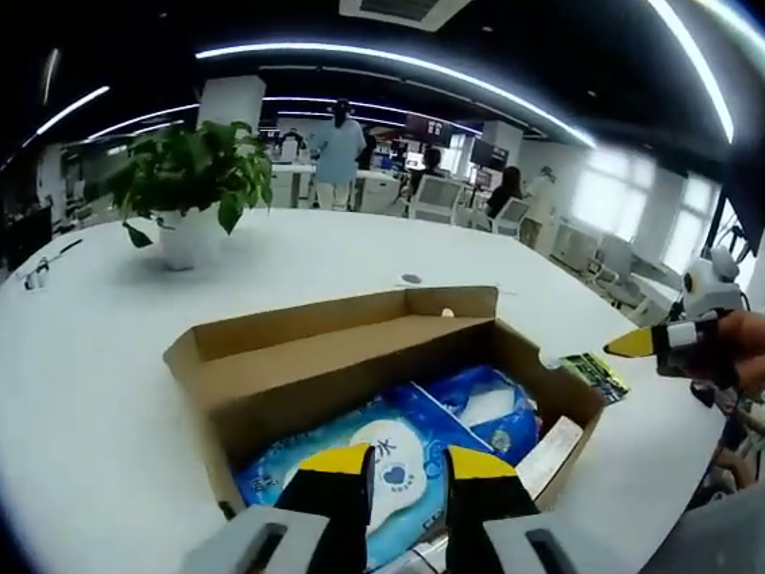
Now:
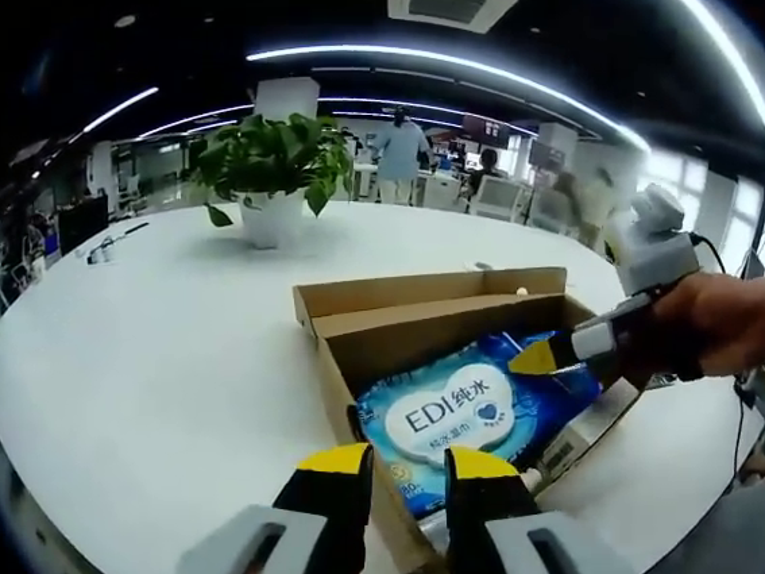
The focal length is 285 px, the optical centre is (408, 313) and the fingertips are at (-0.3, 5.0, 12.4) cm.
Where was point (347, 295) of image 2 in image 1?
[248, 331]
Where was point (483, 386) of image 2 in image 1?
[389, 446]
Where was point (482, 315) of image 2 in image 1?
[389, 358]
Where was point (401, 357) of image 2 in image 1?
[298, 413]
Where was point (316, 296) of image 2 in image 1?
[212, 336]
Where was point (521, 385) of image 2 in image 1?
[434, 441]
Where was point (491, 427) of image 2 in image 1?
[400, 492]
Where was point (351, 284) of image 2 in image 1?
[252, 318]
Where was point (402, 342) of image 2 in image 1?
[297, 396]
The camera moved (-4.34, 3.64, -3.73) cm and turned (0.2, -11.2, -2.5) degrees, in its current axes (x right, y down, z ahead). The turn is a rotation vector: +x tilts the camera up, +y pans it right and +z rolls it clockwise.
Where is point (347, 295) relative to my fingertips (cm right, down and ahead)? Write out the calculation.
Match in image 1: (248, 331)
Lens distortion: too large to triangulate
Depth by eye: about 34.3 cm
Right of the camera: about -7.6 cm
Down from the camera: about -2.2 cm
From the fingertips = (right, down, depth) - fingertips = (-7.6, -2.2, 34.3) - (-0.3, 5.0, 12.4) = (-7.3, -7.2, 21.9) cm
If I closed now, would that point be between the fingertips? no
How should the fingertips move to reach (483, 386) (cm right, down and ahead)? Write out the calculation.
Match in image 1: (389, 446)
Lens distortion: too large to triangulate
Depth by eye: about 23.5 cm
Right of the camera: about 6.5 cm
Down from the camera: about 6.4 cm
From the fingertips = (right, down, depth) - fingertips = (6.5, 6.4, 23.5) - (-0.3, 5.0, 12.4) = (6.8, 1.4, 11.1) cm
If I closed now, would that point be between the fingertips? no
